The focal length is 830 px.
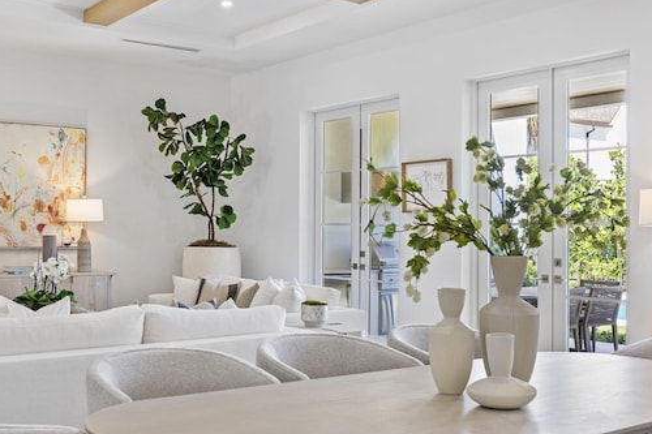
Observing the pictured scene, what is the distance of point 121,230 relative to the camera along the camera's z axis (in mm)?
8525

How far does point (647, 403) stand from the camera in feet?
7.43

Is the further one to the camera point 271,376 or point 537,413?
point 271,376

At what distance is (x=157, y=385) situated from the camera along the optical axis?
2.54 m

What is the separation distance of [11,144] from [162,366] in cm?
598

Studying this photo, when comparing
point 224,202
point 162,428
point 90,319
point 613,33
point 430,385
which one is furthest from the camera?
point 224,202

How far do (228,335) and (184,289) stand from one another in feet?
10.4

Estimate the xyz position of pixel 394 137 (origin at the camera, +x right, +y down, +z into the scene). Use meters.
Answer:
(0.61, -0.71, 7.52)

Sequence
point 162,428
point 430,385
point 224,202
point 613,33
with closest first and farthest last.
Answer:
point 162,428 → point 430,385 → point 613,33 → point 224,202

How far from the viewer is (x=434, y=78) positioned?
271 inches

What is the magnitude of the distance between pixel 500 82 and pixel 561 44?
68 cm

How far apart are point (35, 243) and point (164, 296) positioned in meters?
1.46

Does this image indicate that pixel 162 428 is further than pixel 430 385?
No

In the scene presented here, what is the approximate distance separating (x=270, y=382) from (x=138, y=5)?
4.57 metres

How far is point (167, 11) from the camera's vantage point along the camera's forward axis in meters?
6.95

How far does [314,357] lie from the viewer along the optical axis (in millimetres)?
2997

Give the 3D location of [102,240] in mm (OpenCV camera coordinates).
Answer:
(-2263, 237, 8395)

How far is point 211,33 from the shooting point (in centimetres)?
770

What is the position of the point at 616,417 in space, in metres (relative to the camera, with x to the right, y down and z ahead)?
(0.72, 0.50, 2.09)

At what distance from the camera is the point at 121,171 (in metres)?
8.56

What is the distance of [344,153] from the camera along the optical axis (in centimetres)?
808

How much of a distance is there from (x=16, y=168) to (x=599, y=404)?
22.4 feet

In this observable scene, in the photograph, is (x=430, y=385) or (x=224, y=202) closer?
(x=430, y=385)
